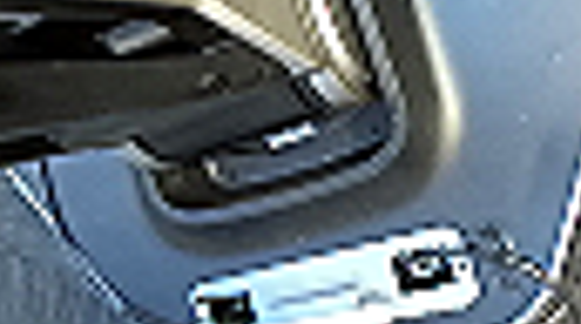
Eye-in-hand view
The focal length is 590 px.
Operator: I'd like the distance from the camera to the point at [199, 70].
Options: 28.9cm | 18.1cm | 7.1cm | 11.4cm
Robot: 28.9cm
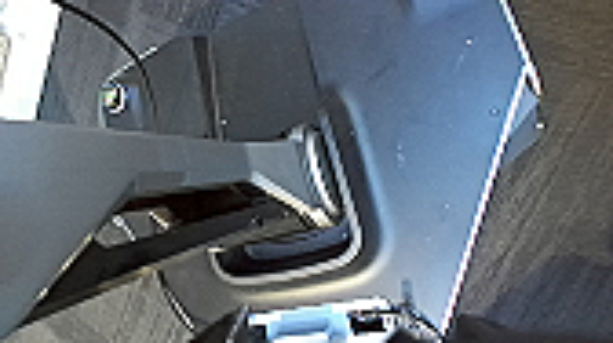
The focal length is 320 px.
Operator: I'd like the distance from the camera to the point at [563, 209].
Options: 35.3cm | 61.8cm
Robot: 61.8cm
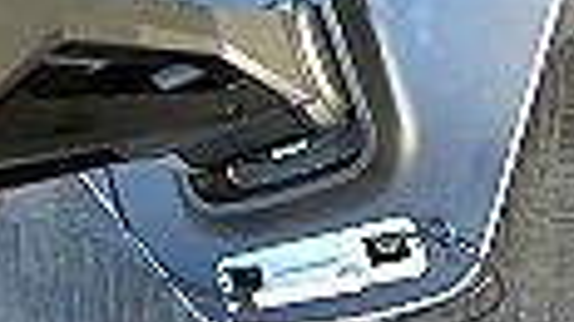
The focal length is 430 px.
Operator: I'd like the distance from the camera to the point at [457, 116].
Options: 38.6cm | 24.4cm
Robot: 38.6cm
